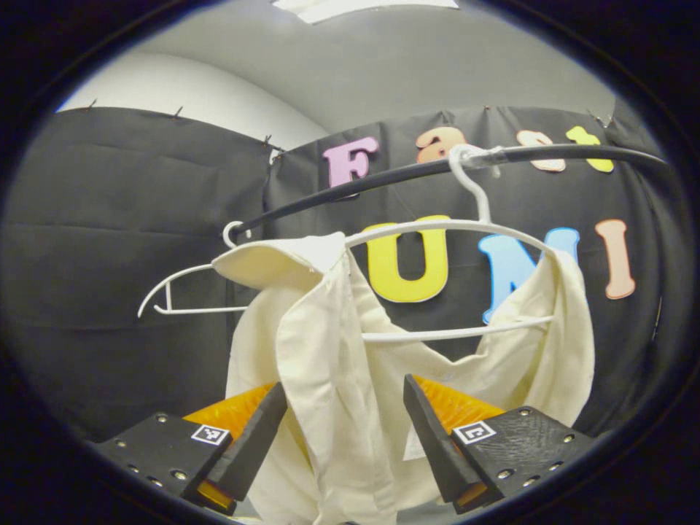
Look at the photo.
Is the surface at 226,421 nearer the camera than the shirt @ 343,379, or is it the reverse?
the surface at 226,421

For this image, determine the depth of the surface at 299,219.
~108.4 cm

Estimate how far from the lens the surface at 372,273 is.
~84.7 cm

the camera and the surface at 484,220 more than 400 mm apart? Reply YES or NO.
NO

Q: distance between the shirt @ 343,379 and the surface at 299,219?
~104.2 cm

